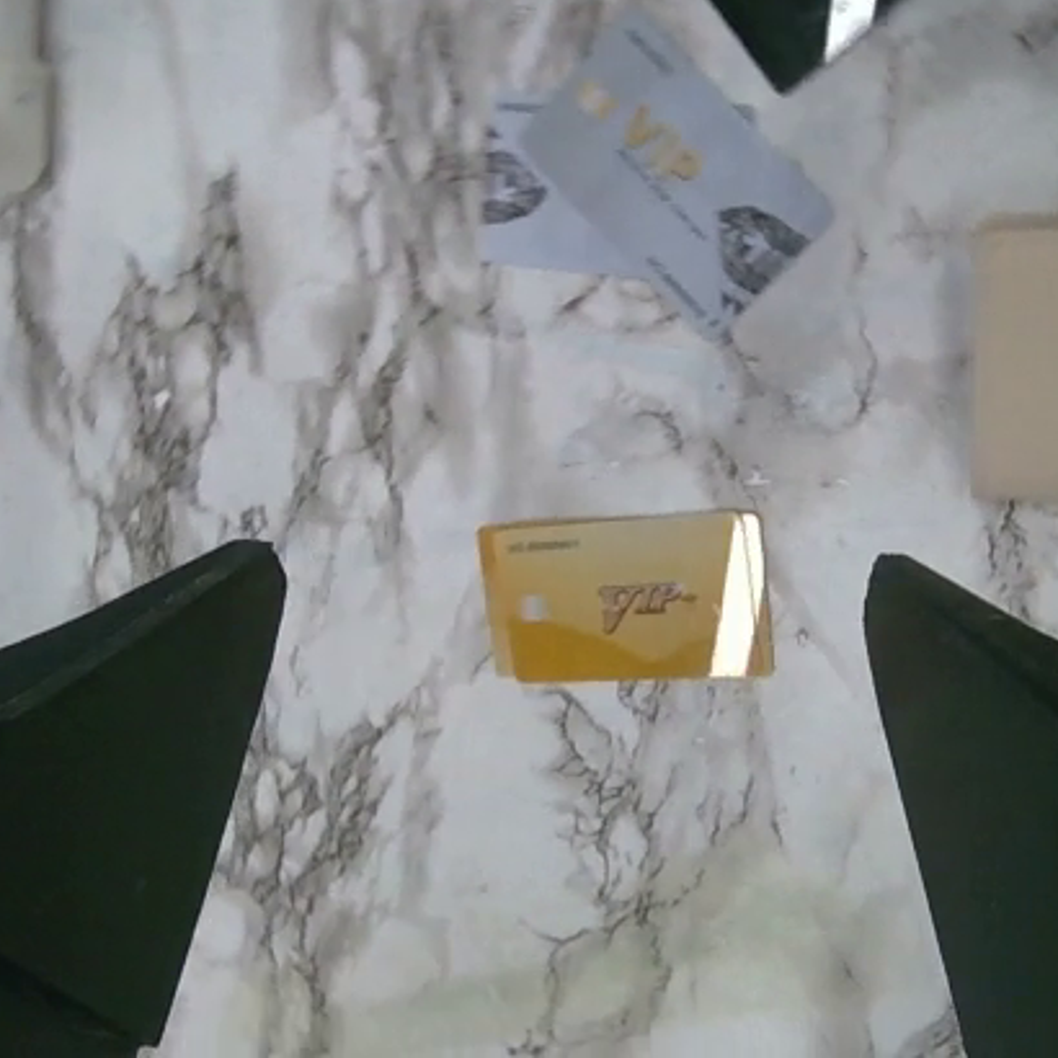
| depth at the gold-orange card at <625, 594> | 33cm |
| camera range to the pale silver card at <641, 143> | 31cm |
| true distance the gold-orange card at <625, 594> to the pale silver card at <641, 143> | 14cm |
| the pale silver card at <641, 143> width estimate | 5cm |
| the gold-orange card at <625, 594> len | 10cm |
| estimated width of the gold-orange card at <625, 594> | 5cm |
